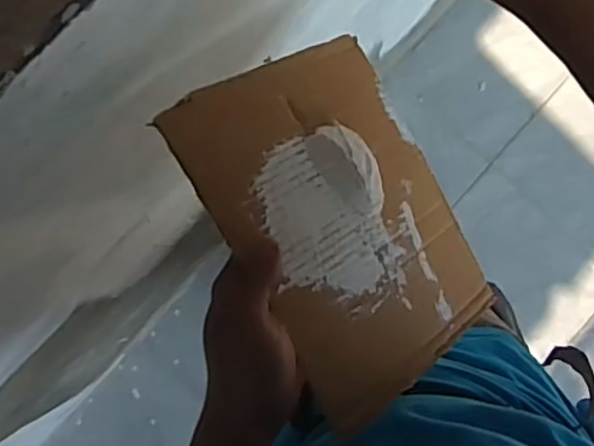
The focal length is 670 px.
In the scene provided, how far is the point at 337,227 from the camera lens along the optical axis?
0.46m

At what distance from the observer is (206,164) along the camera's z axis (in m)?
0.42

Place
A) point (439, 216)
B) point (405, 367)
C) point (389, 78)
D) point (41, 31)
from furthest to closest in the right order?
point (389, 78), point (439, 216), point (405, 367), point (41, 31)

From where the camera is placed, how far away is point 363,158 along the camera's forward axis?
0.47 meters

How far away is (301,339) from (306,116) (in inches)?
6.10

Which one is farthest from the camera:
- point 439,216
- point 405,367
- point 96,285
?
point 96,285

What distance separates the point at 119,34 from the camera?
1.142 ft

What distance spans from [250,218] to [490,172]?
1104mm

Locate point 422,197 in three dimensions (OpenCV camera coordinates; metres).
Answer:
(0.098, -0.020, 0.512)

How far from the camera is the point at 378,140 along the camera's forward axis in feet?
1.64

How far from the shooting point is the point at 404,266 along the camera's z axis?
19.19 inches

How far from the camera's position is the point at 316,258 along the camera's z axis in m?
0.45

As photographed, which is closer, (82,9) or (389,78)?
(82,9)

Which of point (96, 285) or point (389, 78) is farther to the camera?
point (389, 78)

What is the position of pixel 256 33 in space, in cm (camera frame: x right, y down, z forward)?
(-3.1, -14.7, 52.2)

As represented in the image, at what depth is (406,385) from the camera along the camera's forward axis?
0.46m

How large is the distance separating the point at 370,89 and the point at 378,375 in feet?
0.71

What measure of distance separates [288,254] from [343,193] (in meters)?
0.06

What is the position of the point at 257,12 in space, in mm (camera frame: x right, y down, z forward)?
(-28, -153, 488)

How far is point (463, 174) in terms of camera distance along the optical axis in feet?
4.73

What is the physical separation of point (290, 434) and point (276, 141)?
0.21 meters

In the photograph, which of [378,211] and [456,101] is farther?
[456,101]

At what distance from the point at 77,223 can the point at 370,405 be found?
0.26 meters
